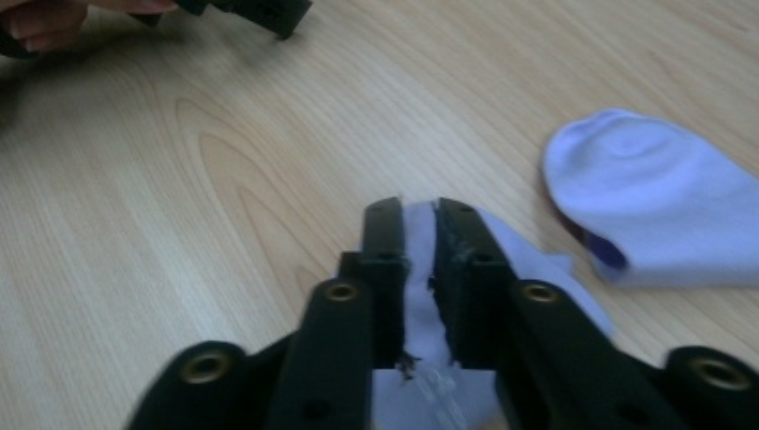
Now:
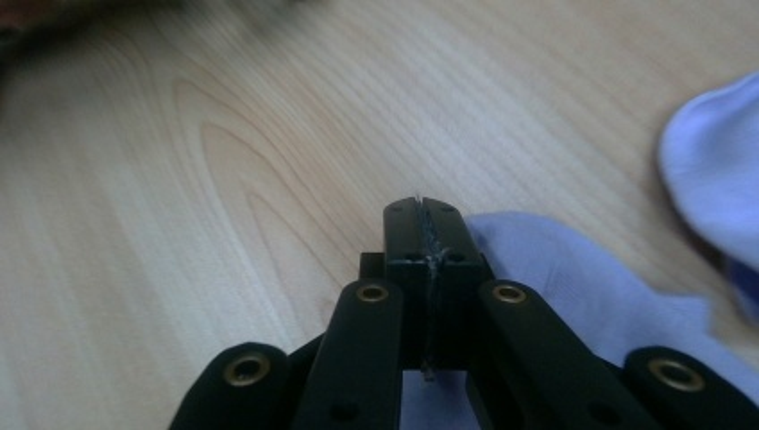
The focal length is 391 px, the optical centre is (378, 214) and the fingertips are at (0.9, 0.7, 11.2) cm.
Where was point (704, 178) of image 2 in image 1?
[569, 178]
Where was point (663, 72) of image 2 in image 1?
[548, 107]
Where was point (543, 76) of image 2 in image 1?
[466, 106]
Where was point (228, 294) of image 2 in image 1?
[221, 264]
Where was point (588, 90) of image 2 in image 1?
[497, 118]
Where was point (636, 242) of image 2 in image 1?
[528, 224]
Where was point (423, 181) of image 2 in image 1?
[376, 180]
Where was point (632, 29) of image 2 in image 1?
[529, 76]
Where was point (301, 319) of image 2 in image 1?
[281, 282]
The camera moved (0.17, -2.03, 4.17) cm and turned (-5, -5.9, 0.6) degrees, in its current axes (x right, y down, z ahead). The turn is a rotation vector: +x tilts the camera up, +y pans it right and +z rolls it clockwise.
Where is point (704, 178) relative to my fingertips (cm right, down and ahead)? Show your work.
Same point in image 1: (569, 178)
Lens distortion: small
Corrected for the turn = (569, 178) rotated by (5, 5.9, -0.6) degrees = (624, 138)
Parallax in x = 624 − 704 = -80 px
Pixels from centre = 624 − 378 = 246 px
Depth = (focal length × move right − pixels from centre × move ahead) ÷ parallax = (391 × 0.17 − 246 × 4.17) ÷ (-80) = (66.47 − 1025.82) ÷ (-80) = -959.35 ÷ (-80) = 12.0 cm
Right of the camera = (x − centre x) × depth ÷ focal length = (704 − 378) × 12.0 ÷ 391 = 10.0 cm
Down from the camera = (y − centre y) × depth ÷ focal length = (178 − 214) × 12.0 ÷ 391 = -1.1 cm
From the fingertips = (right, down, depth) − fingertips = (10.0, -1.1, 12.0) − (0.9, 0.7, 11.2) = (9.1, -1.8, 0.8) cm
Between the fingers? no
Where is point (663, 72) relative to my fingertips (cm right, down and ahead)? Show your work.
Same point in image 1: (548, 107)
Lens distortion: small
Corrected for the turn = (548, 107) rotated by (5, 5.9, -0.6) degrees = (603, 60)
Parallax in x = 603 − 663 = -60 px
Pixels from centre = 603 − 378 = 225 px
Depth = (focal length × move right − pixels from centre × move ahead) ÷ parallax = (391 × 0.17 − 225 × 4.17) ÷ (-60) = (66.47 − 938.25) ÷ (-60) = -871.78 ÷ (-60) = 14.5 cm
Right of the camera = (x − centre x) × depth ÷ focal length = (663 − 378) × 14.5 ÷ 391 = 10.6 cm
Down from the camera = (y − centre y) × depth ÷ focal length = (72 − 214) × 14.5 ÷ 391 = -5.3 cm
From the fingertips = (right, down, depth) − fingertips = (10.6, -5.3, 14.5) − (0.9, 0.7, 11.2) = (9.7, -6.0, 3.3) cm
Between the fingers? no
